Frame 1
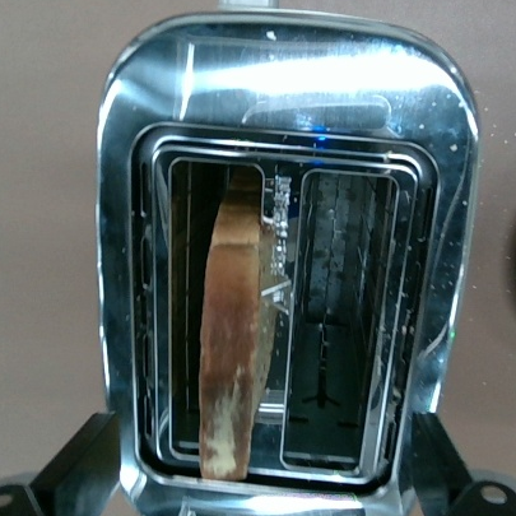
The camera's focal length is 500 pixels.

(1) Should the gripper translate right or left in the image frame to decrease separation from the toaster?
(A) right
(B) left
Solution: A
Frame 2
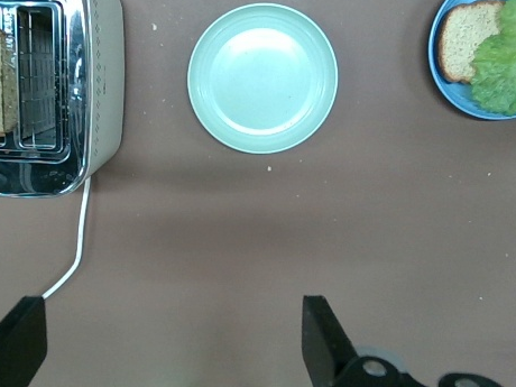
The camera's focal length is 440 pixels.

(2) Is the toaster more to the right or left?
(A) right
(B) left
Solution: B
